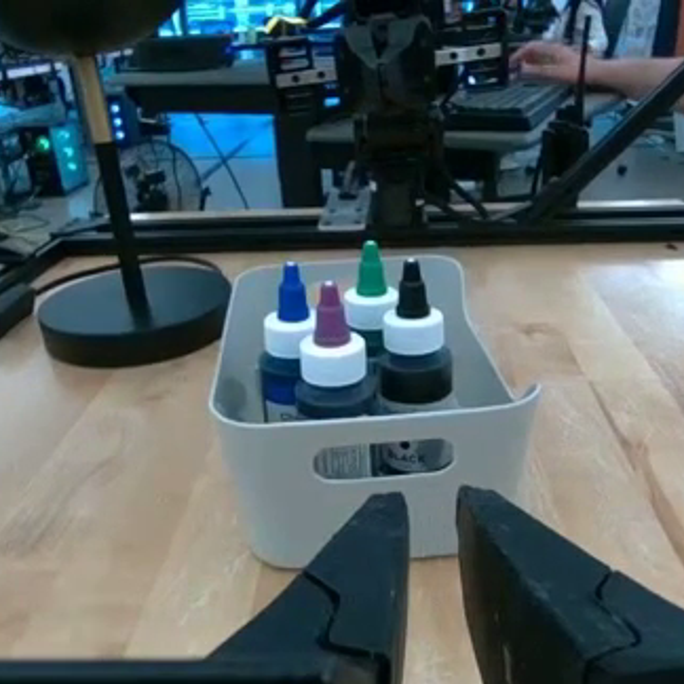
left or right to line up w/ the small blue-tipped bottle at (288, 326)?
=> Left.
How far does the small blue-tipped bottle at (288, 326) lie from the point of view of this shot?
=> 302 millimeters.
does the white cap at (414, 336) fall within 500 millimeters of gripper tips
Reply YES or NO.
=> YES.
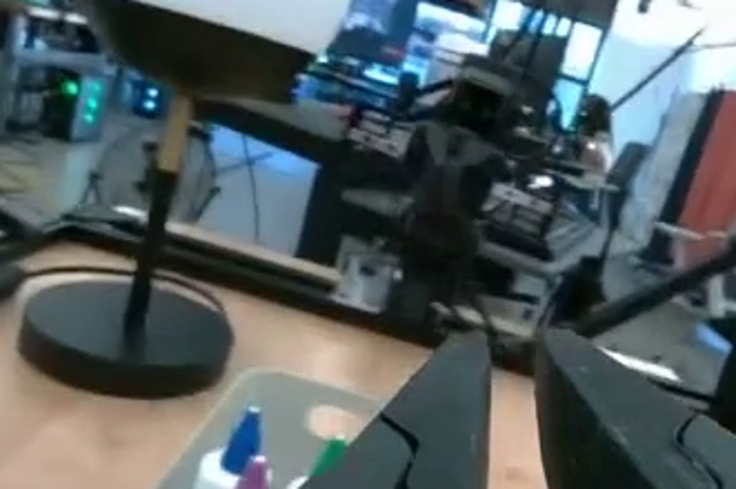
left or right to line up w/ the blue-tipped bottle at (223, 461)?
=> Left.
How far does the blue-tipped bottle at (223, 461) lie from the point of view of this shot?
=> 279 millimeters.
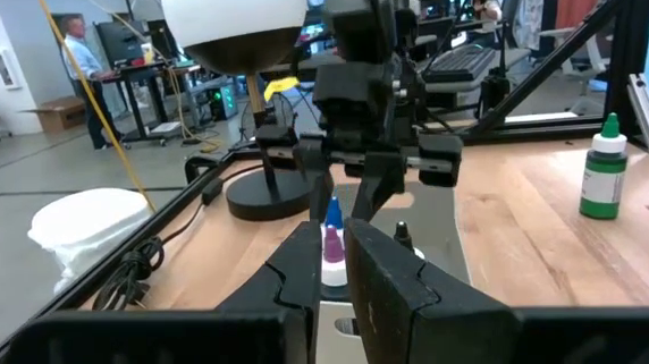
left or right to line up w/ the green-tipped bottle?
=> Right.
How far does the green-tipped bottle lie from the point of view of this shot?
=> 398 millimeters.
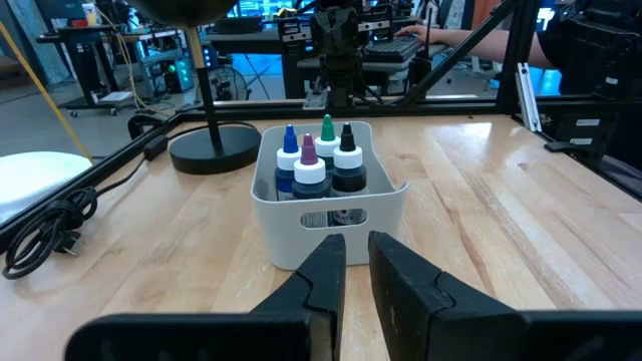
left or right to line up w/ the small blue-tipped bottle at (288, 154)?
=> Left.
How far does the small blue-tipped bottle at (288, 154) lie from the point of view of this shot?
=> 302 millimeters.
